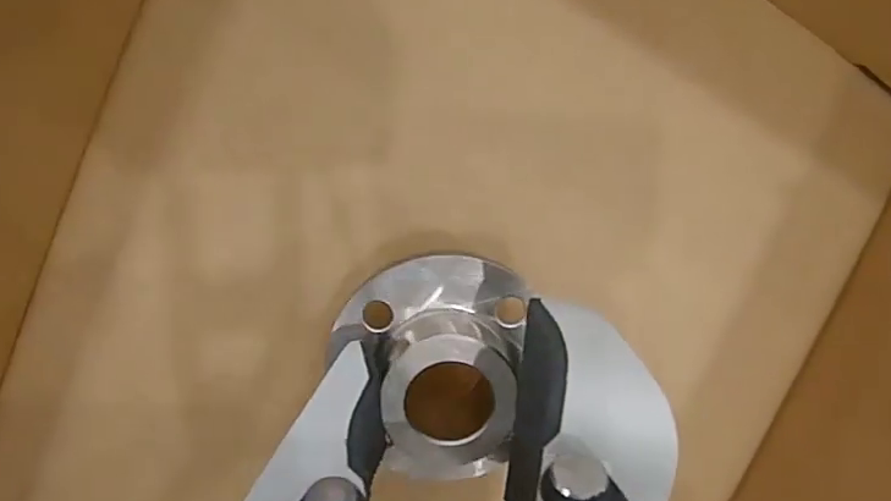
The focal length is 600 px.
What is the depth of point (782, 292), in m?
0.165
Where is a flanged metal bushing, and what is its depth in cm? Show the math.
Location: (441, 403)
Opposite edges: (409, 475), (438, 255)
Size in pixels = √((438 - 409)² + (475 - 255)²) = 222 px
Real size ≈ 5.4 cm
Depth = focal length · real size / size in pixels = 600 · 5.4 / 222 = 14.6 cm
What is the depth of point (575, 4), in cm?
14.2
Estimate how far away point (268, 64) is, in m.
0.138
